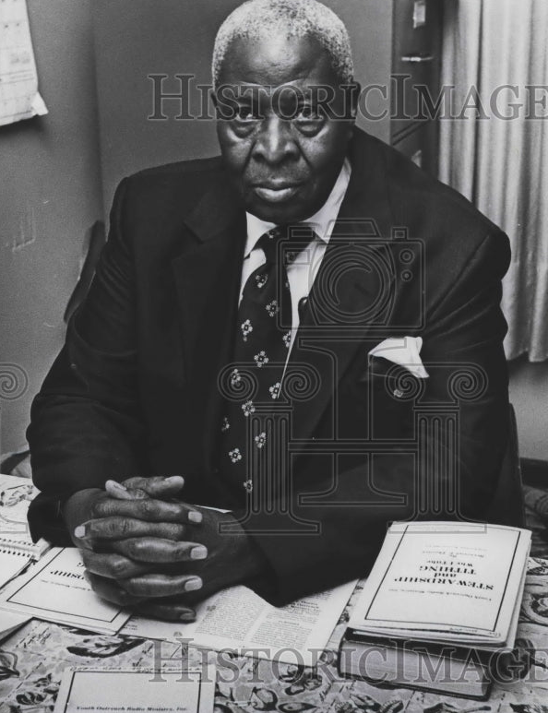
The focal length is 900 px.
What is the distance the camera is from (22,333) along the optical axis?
48.6 inches

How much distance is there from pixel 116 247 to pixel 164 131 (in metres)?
0.17

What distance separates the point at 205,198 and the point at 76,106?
0.22m

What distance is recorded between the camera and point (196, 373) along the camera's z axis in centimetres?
123

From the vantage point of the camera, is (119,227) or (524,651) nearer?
(524,651)

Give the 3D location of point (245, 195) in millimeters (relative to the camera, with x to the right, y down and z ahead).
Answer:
(-38, -216, 1214)

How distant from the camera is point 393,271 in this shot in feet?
3.94

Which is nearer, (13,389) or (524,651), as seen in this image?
(524,651)

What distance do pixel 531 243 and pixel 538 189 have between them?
7 cm

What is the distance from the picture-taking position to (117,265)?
4.13 ft

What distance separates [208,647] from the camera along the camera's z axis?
101cm

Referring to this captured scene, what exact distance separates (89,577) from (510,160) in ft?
2.48

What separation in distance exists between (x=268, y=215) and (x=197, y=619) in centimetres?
53

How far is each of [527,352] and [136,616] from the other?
618mm

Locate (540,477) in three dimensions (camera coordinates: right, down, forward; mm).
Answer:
(367, 167, 1251)

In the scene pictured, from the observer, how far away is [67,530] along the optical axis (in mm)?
1153

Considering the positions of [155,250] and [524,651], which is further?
[155,250]

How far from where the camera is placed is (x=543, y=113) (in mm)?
1234

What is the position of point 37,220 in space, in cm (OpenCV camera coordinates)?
(-32, -19, 123)

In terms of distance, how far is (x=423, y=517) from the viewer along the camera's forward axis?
1148 mm

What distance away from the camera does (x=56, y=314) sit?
4.07 feet
